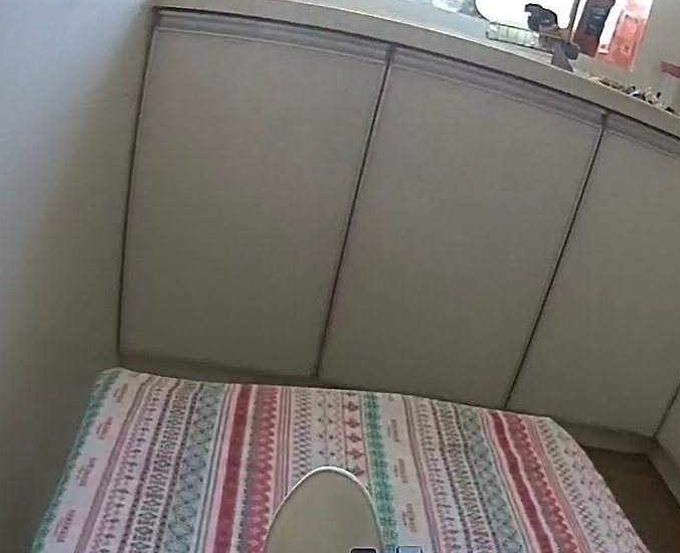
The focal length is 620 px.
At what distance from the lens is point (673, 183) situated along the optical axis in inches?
42.00

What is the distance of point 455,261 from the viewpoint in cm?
112.1

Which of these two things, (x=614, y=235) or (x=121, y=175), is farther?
(x=614, y=235)

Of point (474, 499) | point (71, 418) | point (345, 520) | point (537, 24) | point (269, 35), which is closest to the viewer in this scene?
point (345, 520)

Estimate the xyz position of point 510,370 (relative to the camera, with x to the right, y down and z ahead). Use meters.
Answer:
(0.343, 0.185, 1.205)

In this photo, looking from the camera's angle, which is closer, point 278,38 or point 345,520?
point 345,520

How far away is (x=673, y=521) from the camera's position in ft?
3.65

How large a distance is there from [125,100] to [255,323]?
479mm

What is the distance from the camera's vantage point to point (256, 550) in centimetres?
47.7

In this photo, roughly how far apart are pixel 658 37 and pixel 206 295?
1.35 m

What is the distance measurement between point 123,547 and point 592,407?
1.08 metres

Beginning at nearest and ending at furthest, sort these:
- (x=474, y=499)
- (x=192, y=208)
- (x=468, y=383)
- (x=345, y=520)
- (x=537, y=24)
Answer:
(x=345, y=520) < (x=474, y=499) < (x=192, y=208) < (x=468, y=383) < (x=537, y=24)

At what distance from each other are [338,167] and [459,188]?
21.2 centimetres

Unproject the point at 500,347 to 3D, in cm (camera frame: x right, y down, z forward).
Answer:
(31.5, 13.5, 118.4)

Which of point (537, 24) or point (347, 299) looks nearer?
point (347, 299)

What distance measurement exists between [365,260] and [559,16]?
2.625 ft

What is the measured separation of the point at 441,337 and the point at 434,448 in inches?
20.59

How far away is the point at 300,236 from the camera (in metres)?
1.10

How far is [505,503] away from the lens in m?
0.60

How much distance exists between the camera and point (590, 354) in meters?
1.20

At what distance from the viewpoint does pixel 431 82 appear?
100.7 centimetres

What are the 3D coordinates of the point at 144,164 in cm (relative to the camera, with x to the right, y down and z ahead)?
(-34.3, -20.7, 104.8)

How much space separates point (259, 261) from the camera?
1115mm
